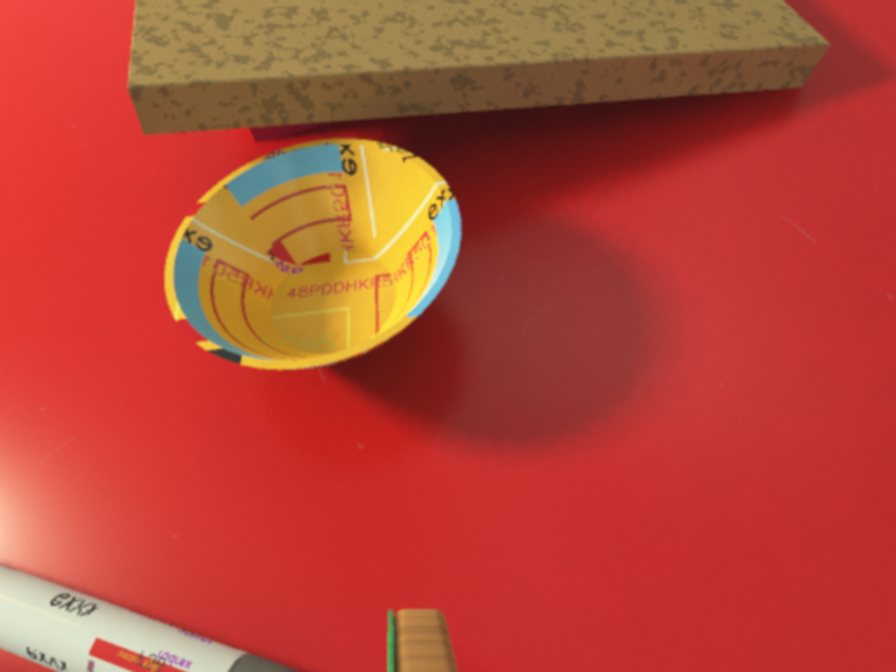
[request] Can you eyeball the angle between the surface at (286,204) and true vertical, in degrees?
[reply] 36
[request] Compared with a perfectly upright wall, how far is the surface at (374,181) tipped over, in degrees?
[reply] 34
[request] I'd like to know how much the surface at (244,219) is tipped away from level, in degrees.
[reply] 55
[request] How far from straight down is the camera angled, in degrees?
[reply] 34
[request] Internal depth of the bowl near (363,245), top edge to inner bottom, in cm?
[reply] 2.7
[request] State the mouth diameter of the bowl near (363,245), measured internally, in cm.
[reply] 8.0
